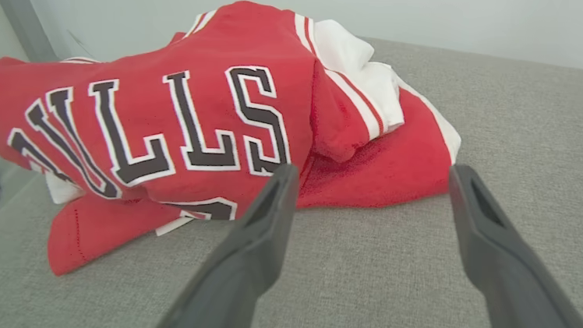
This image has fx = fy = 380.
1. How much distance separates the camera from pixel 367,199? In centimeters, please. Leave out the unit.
23.2
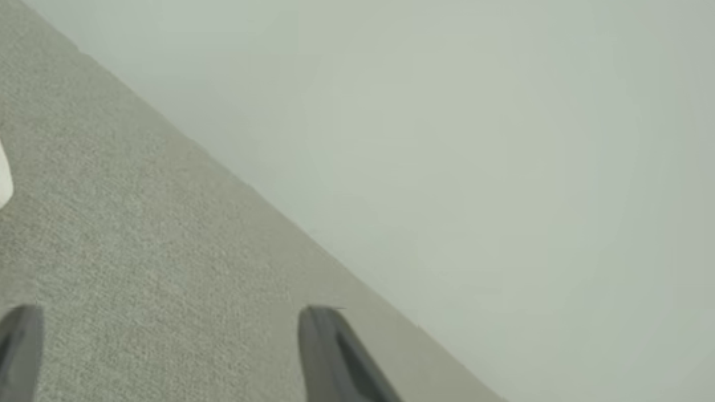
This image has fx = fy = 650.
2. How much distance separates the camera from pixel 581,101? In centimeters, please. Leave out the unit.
66.8
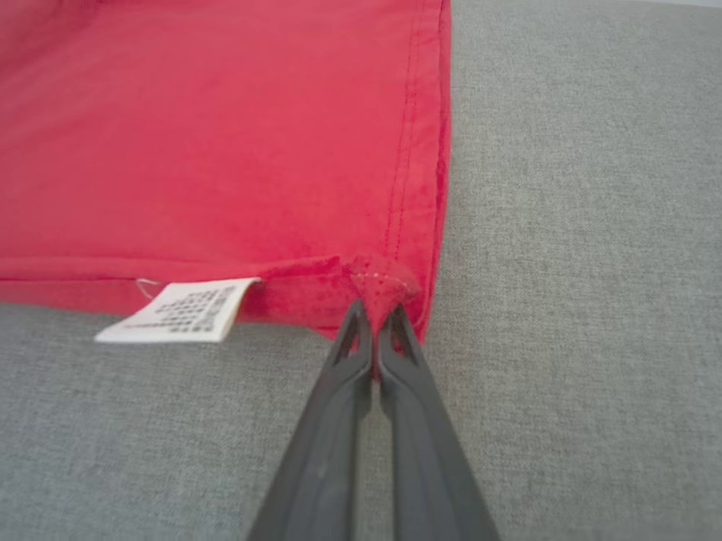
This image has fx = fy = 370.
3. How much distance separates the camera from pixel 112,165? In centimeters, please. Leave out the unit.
17.2
